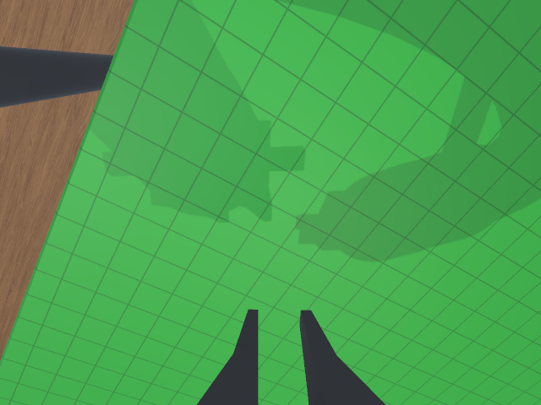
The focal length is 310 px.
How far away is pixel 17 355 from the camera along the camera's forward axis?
200 mm

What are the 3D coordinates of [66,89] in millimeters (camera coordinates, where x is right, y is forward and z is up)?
(-409, 598, 228)

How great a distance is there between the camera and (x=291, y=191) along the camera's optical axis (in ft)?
0.553

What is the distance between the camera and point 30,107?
3.195 feet

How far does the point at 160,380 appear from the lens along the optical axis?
0.723ft

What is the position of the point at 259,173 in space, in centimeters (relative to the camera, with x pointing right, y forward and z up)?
(-0.6, 16.3, 1.6)

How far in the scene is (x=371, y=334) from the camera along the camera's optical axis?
0.219 m

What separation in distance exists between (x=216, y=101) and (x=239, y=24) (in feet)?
0.113

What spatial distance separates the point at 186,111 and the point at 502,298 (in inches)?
9.22

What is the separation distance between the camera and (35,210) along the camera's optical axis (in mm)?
1118

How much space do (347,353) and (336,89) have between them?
0.594 feet

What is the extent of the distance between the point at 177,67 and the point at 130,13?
0.028m

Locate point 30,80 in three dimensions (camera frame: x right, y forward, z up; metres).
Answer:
(-0.390, 0.483, 0.199)

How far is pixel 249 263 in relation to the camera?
7.30 inches

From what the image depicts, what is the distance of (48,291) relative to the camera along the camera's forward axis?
0.595 feet

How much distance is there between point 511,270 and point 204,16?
9.18 inches

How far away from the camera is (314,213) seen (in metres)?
0.175
